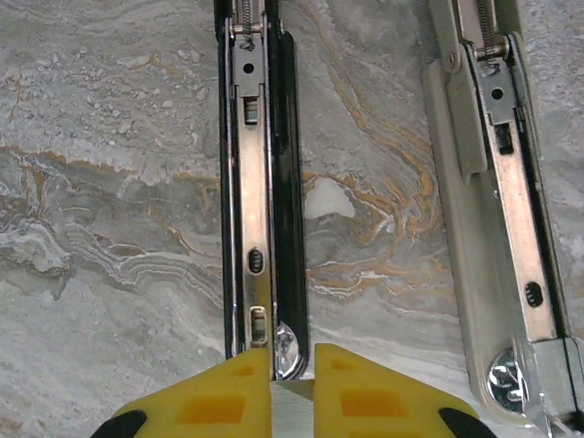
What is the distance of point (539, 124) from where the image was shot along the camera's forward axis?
148 mm

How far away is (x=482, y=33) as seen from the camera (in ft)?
0.442

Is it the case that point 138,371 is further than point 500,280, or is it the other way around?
point 138,371

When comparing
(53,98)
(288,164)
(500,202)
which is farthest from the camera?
(53,98)

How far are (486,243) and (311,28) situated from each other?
0.114 metres

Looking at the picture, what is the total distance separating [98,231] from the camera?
178 mm

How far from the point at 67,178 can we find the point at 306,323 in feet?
0.420

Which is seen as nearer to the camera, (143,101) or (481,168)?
(481,168)

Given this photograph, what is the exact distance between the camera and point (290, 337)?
0.162 metres

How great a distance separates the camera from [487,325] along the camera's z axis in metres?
0.157

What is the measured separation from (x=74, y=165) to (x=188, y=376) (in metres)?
0.111

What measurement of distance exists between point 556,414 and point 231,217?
0.432ft

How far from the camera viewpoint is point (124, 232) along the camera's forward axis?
0.581 ft

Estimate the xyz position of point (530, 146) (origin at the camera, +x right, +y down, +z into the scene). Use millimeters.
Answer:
(83, -25, 135)

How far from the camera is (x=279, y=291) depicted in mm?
150

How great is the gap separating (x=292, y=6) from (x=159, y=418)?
162 mm

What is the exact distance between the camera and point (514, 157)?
0.442ft

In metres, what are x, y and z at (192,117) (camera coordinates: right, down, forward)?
(-0.044, -0.045, 0.171)

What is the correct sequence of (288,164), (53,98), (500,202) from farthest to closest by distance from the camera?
(53,98), (288,164), (500,202)

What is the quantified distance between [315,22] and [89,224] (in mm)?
136

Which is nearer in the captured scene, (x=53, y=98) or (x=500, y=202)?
(x=500, y=202)

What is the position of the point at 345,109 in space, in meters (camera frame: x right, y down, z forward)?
(0.023, -0.047, 0.166)

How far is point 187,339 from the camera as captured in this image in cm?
17.7
